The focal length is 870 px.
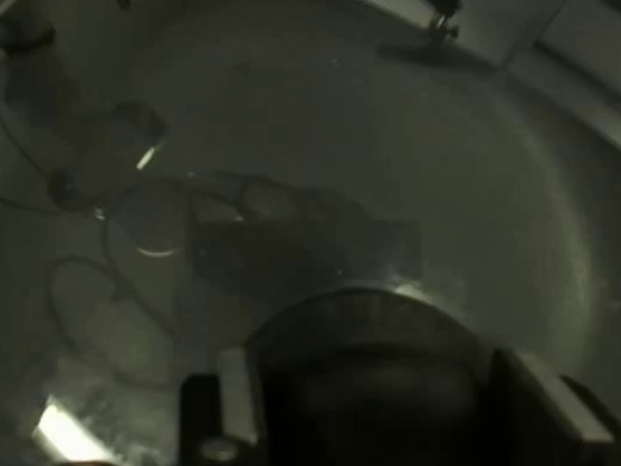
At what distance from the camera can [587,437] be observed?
13.4 cm

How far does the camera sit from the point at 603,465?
0.127 m

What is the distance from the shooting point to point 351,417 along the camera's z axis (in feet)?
0.502

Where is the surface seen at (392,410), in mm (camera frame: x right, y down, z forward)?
(14, 31, 154)

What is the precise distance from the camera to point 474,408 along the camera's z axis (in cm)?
16.1

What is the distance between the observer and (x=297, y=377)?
0.518 ft

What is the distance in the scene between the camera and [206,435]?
133mm

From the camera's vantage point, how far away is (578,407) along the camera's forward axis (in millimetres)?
146

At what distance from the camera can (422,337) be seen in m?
0.166

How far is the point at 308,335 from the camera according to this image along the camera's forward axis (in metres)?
0.166
